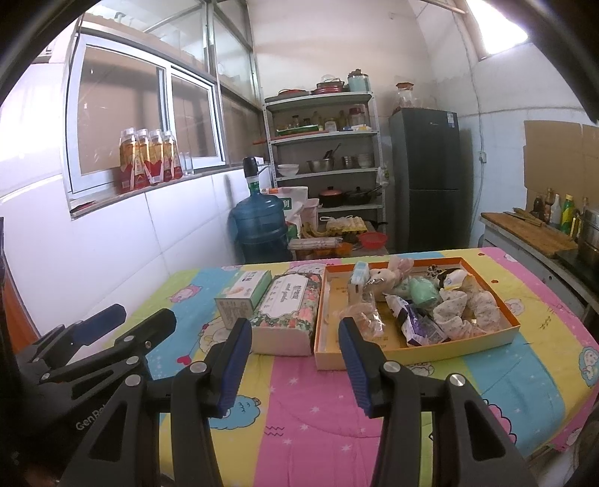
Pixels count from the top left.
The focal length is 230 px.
Operator: So how far is the plush rabbit at [389, 277] from the metal shelf at [327, 173]? Roughly is fine.
Robot: approx. 186 cm
Operator: hey which is further back, the metal shelf at [327, 173] or the dark fridge at [430, 179]
Robot: the metal shelf
Operator: Tell me whether the spot at pixel [149, 271] is closer to the camera than the table at [300, 423].
Robot: no
Operator: What depth does the camera see the small green-and-white box at [243, 296] at? Roughly is fine.
Robot: approx. 33 cm
Operator: Depth reading at the plush rabbit at [389, 277]? Roughly is fine.
Robot: approx. 32 cm
